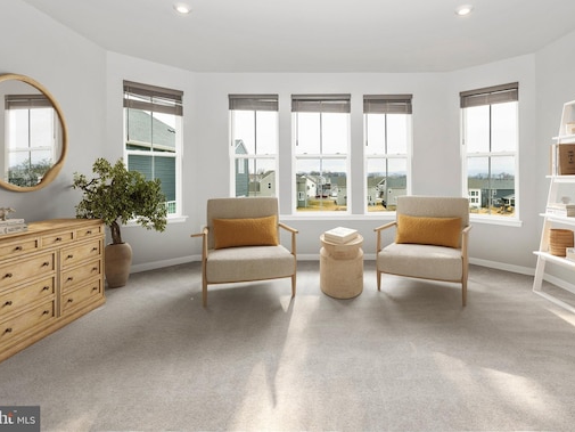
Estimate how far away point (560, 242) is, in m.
2.946
